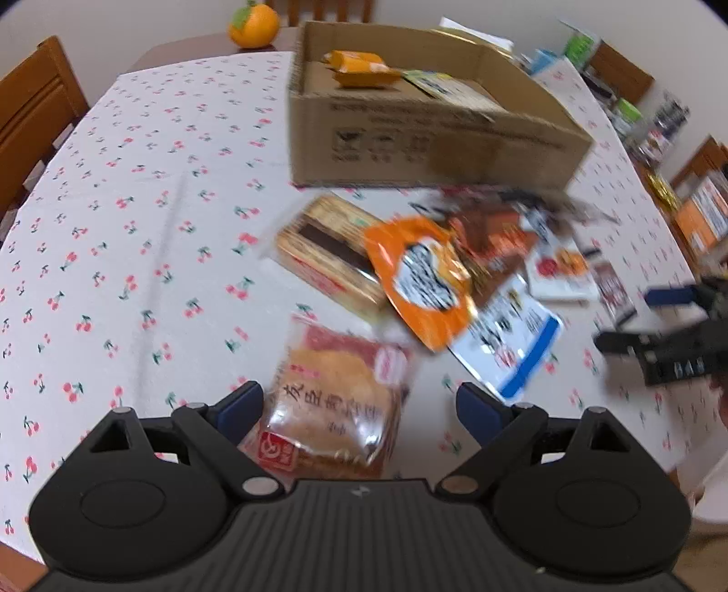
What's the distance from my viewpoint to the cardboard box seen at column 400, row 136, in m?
0.208 m.
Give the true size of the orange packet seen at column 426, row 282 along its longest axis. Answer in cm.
7.4 cm.
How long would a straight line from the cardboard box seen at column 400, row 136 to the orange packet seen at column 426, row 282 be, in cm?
10.3 cm.
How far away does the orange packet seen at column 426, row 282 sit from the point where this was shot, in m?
0.188 m.
